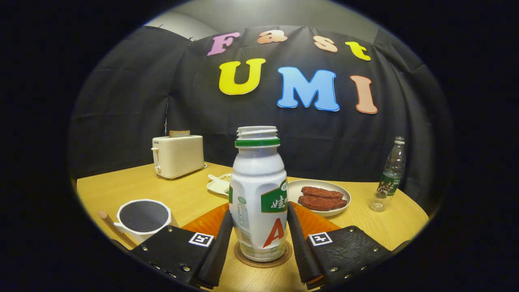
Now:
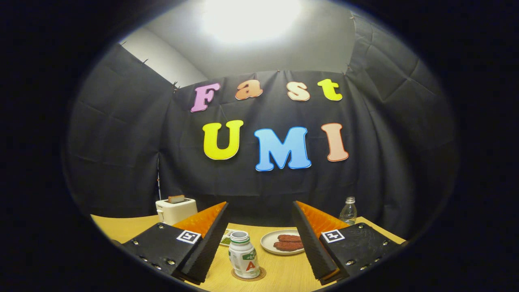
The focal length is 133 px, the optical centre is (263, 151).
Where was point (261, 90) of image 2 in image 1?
[286, 37]
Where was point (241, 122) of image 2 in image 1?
[263, 60]
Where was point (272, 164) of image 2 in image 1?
[296, 101]
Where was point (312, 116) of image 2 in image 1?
[340, 66]
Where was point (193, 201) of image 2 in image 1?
[199, 137]
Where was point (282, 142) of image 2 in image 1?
[308, 80]
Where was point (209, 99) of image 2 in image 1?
[228, 44]
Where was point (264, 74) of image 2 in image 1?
[288, 27]
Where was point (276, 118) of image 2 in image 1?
[301, 61]
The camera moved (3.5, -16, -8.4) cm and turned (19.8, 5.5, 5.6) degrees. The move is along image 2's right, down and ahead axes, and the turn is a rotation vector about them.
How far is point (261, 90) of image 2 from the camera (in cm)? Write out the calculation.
In image 1: (286, 37)
Lens distortion: too large to triangulate
Depth by eye ≈ 96.4 cm
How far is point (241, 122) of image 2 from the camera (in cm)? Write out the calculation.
In image 1: (263, 60)
Lens distortion: too large to triangulate
Depth by eye ≈ 92.2 cm
